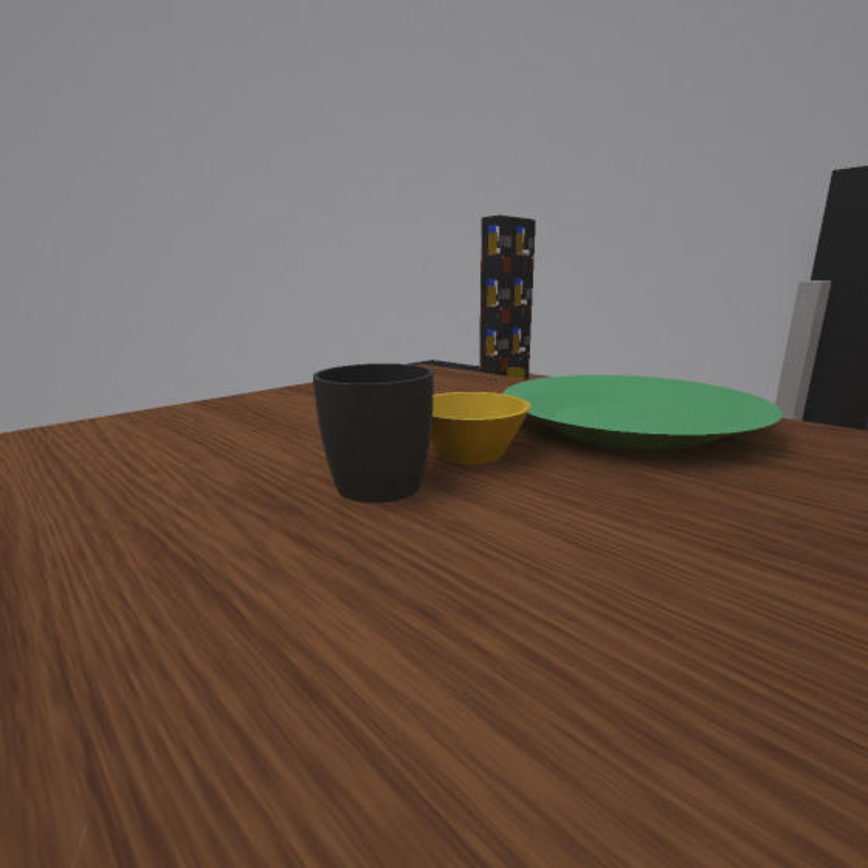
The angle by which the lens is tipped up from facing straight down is 73°.
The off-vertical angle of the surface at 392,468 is 10°.
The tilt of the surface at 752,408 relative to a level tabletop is 29°.
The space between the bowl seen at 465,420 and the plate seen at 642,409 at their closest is 1.0 cm.
